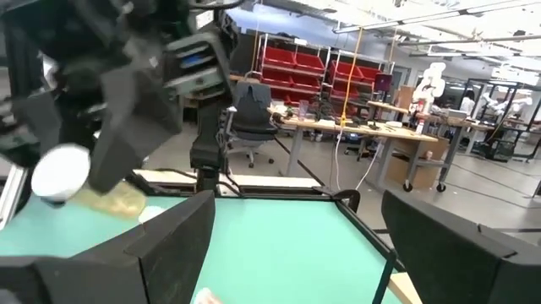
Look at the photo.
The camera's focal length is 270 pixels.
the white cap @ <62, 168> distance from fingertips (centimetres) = 13
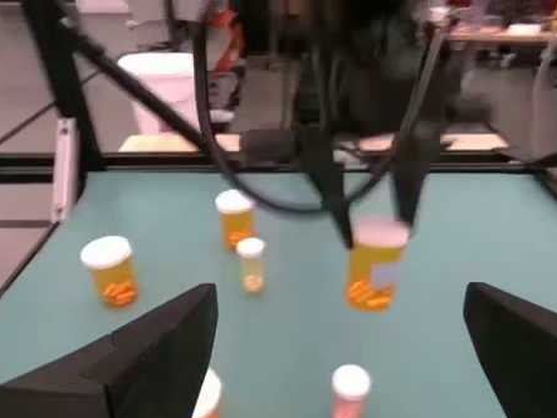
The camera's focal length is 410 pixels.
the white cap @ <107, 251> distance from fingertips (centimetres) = 37
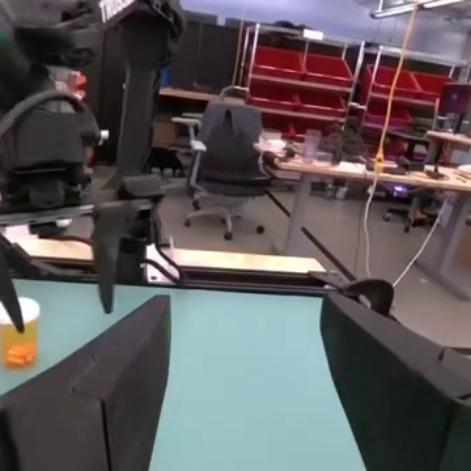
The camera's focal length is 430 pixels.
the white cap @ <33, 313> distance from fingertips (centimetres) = 41
